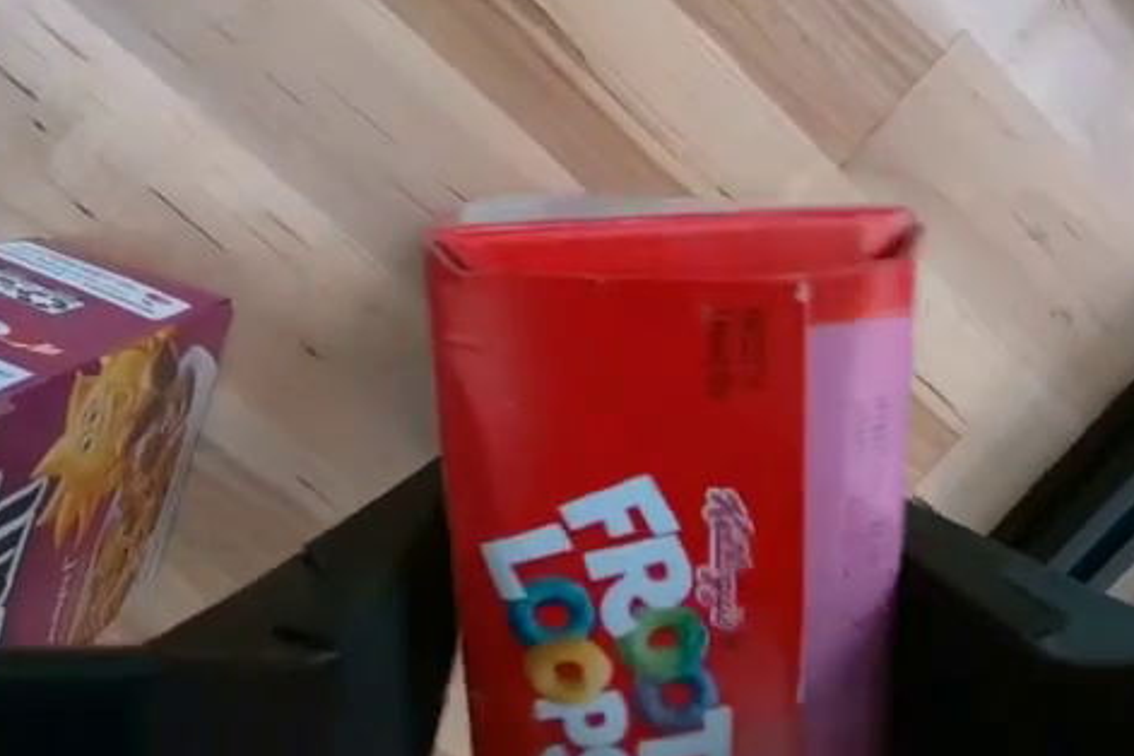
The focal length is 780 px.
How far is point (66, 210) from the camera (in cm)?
17.1
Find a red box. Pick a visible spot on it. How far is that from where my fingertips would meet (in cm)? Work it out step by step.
Where the fingertips would meet: pixel (638, 484), depth ≈ 10.9 cm
Red box: pixel (672, 350), depth ≈ 6.4 cm
Forward = object depth − fingertip depth = 6.4 − 10.9 = -4.5 cm
Right of the fingertips ≈ -0.2 cm
Down from the fingertips ≈ -1.9 cm
Straight-line distance = √(forward² + right² + down²) = √((-4.5)² + (-0.2)² + (-1.9)²) = 4.9 cm
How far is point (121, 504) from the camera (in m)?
0.143
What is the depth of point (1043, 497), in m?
0.205
